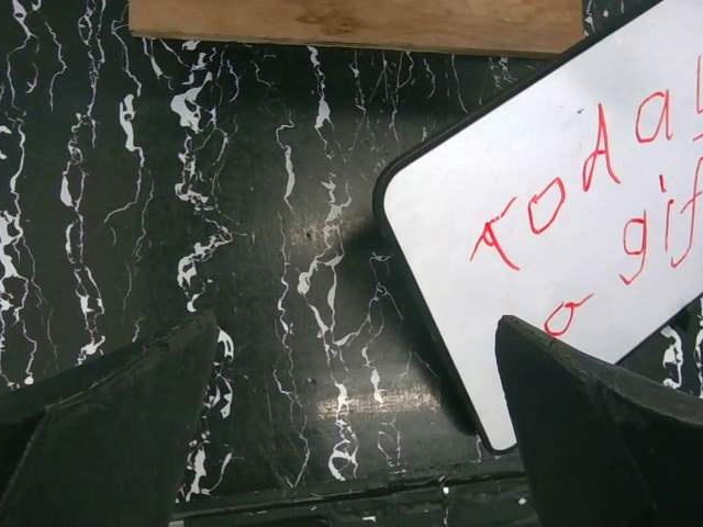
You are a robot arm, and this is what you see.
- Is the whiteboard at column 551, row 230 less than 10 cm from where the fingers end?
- No
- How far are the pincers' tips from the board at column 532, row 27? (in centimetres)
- 44.9 cm
